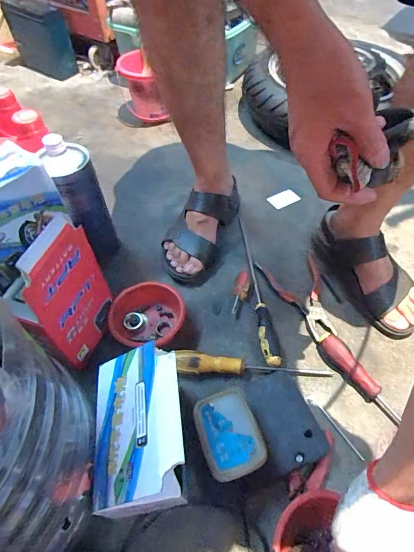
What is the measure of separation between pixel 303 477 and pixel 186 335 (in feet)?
0.87

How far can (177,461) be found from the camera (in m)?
0.32

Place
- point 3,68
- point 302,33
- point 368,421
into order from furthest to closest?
point 3,68, point 368,421, point 302,33

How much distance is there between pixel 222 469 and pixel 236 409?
0.227 ft

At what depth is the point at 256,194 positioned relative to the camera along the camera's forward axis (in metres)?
0.80

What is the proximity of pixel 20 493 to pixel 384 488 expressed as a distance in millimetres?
341

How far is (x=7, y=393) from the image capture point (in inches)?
13.09

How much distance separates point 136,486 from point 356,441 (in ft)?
1.02

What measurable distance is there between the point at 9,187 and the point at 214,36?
31.5 cm

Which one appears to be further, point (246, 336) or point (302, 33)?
point (246, 336)

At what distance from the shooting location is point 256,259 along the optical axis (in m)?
0.67

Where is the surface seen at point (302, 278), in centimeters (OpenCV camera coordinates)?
(18.1, 0.6, 63.1)

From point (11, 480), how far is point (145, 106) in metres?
0.94

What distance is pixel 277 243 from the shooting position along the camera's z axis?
0.69 metres

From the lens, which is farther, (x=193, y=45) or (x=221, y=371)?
(x=221, y=371)

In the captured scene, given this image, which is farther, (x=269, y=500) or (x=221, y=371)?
(x=221, y=371)

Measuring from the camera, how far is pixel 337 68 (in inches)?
9.84

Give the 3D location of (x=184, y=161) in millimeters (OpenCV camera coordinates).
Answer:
(-53, -291, 900)

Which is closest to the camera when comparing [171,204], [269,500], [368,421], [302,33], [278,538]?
[302,33]

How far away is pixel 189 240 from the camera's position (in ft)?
2.14

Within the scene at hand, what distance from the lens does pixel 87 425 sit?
1.315 feet

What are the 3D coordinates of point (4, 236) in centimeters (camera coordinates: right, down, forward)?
(-26.9, -5.1, 48.4)

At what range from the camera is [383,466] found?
27.1 cm
